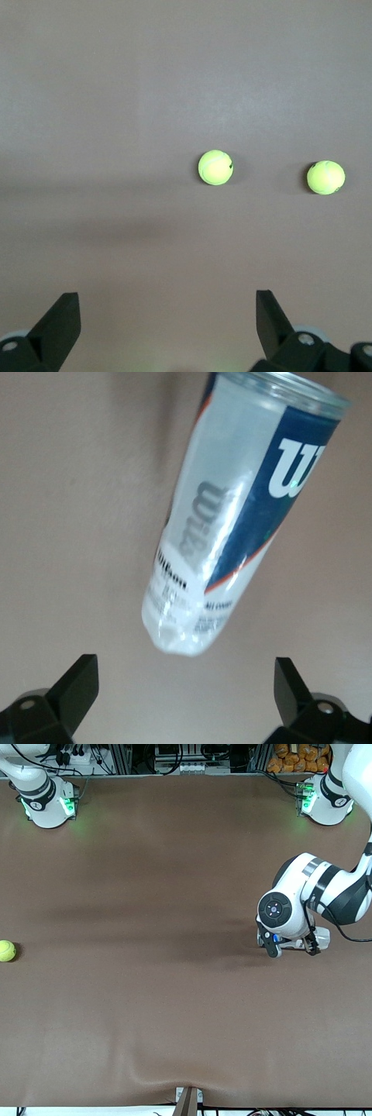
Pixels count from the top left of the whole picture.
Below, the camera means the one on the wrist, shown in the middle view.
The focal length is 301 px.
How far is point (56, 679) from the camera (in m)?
0.398
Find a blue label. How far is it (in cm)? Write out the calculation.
Position in the image: (244, 512)
Edges: (222, 581), (313, 414)
Size in pixels = √((313 − 222)² + (581 − 414)²) = 190 px
True size ≈ 10.6 cm
Depth = focal length × true size / size in pixels = 301 × 10.6 / 190 = 16.8 cm
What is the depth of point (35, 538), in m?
0.255
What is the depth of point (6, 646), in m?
0.348
